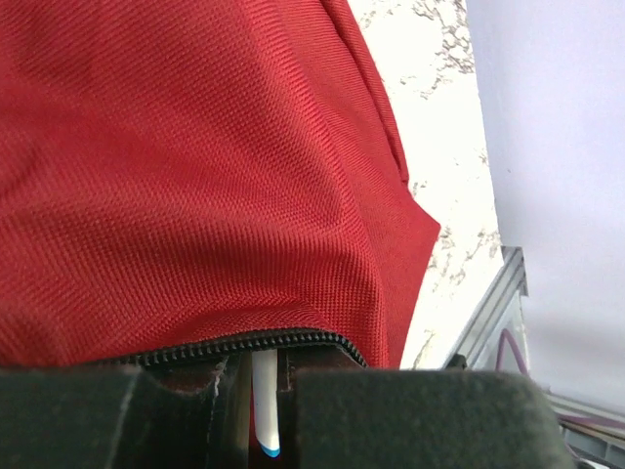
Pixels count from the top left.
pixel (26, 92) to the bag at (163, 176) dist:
3.7 cm
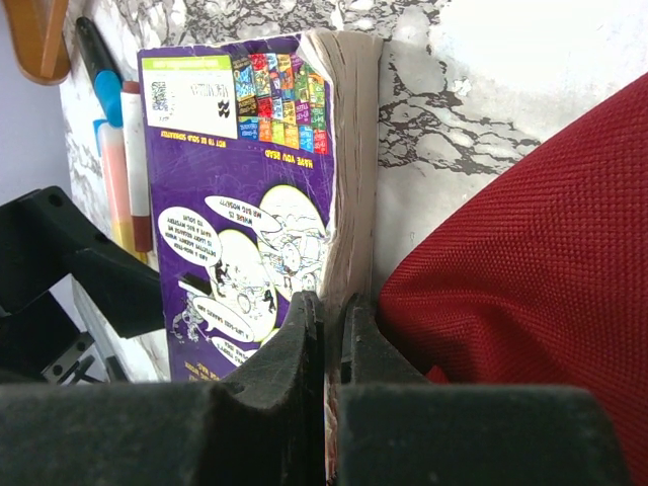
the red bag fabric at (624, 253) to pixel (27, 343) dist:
28.2 cm
